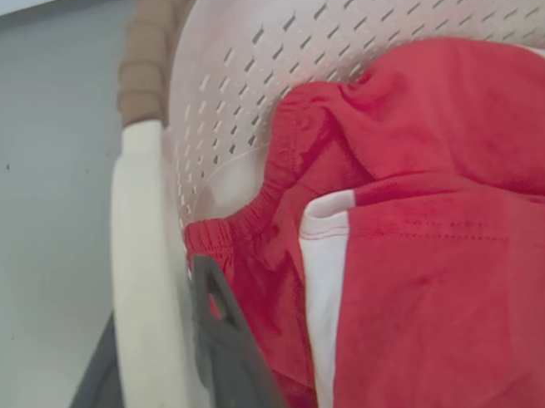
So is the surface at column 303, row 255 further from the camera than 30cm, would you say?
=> No.
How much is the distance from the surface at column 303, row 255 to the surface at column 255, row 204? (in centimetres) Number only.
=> 3.5
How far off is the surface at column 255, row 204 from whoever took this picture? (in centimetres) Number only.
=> 18.0
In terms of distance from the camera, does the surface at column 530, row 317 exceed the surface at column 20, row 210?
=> No.
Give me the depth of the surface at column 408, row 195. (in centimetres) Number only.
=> 16.0
